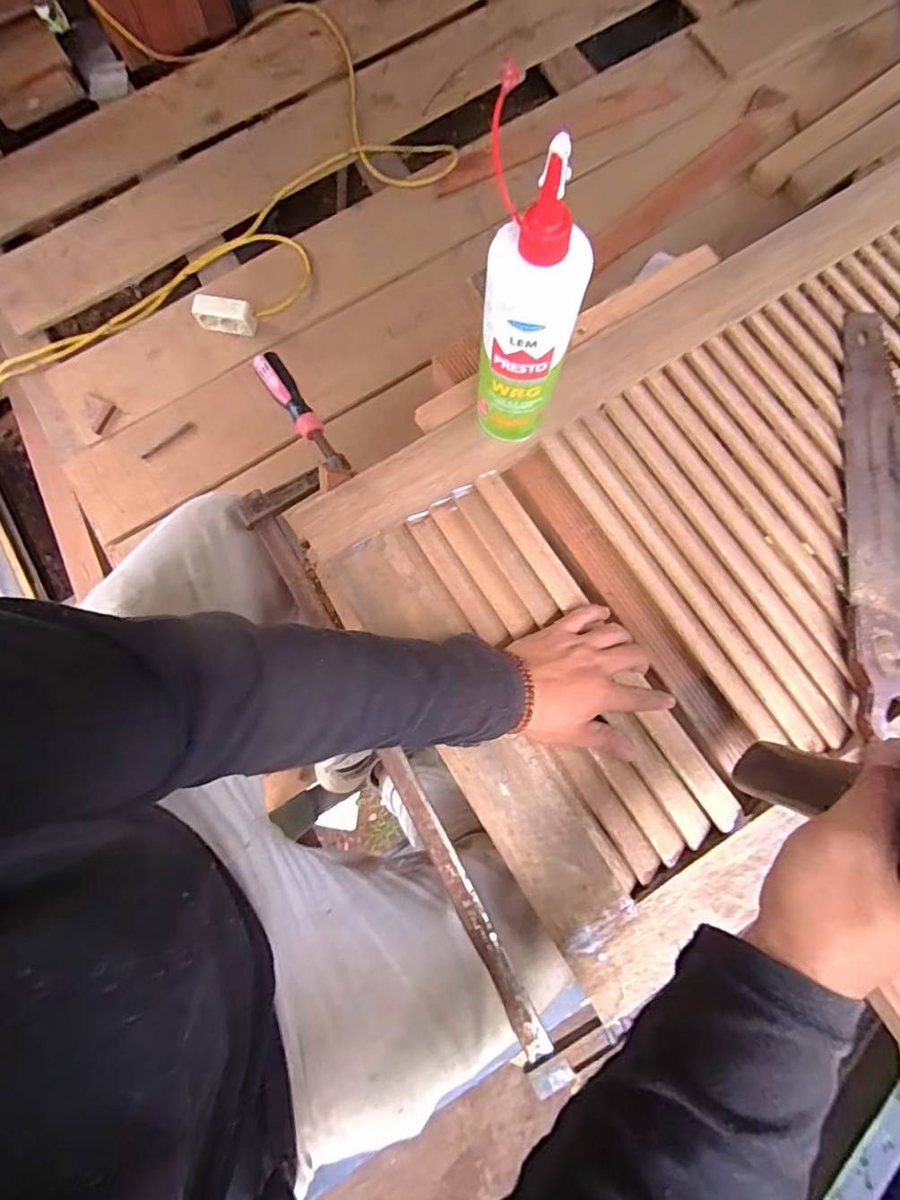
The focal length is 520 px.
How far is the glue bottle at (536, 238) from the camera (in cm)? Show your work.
Endpoints: (517, 67), (497, 440)
Real span ≈ 27.1 cm
Span in pixels = √((517 - 497)² + (440 - 67)²) = 374 px
Distance = focal length × real span / span in pixels = 520 × 27.1 / 374 = 37.7 cm
